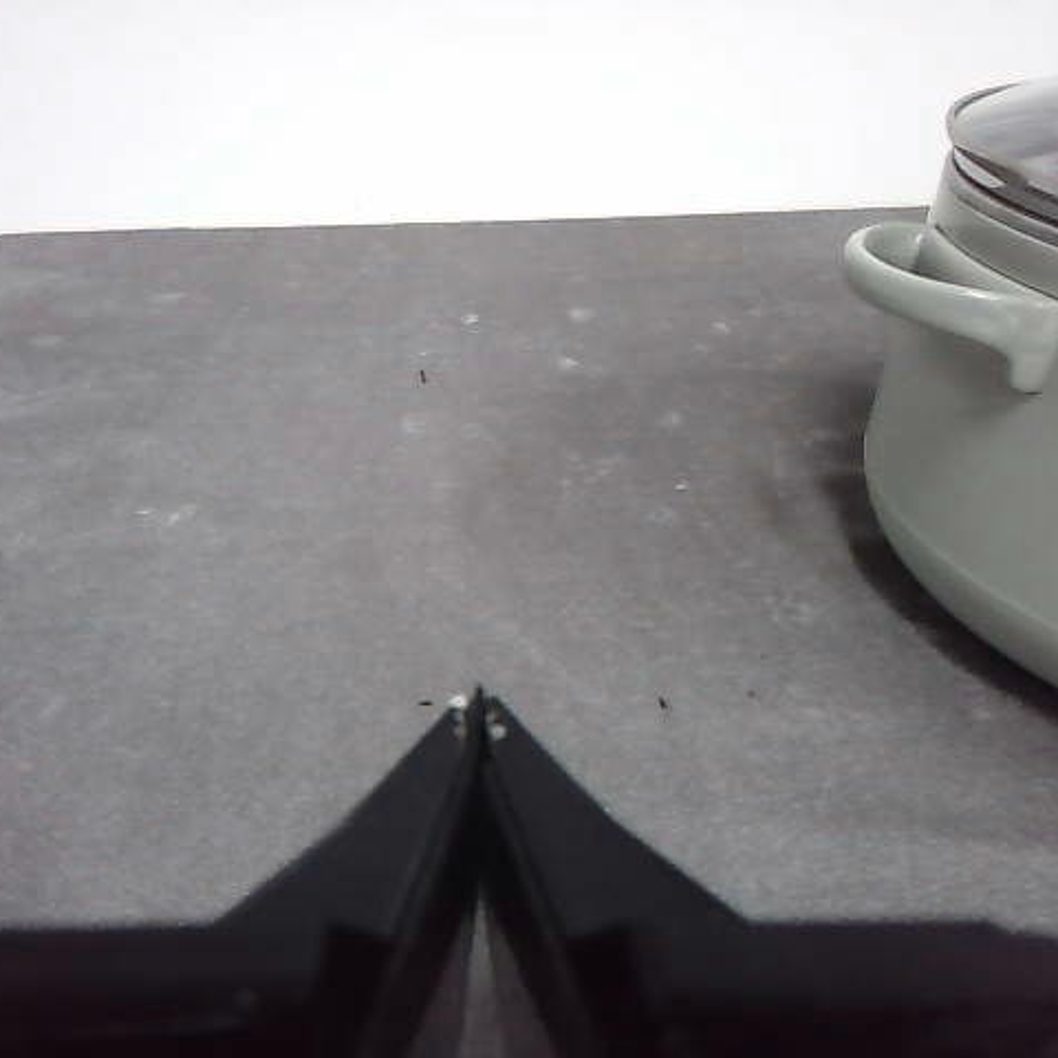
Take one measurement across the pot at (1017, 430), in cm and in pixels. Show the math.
Actual size ≈ 18.3 cm
Edges: (1005, 89), (1005, 651)
Size in pixels = 651 - 89 = 562 px
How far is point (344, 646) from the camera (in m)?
0.330
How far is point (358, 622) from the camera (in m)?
0.340
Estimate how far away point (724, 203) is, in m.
0.762
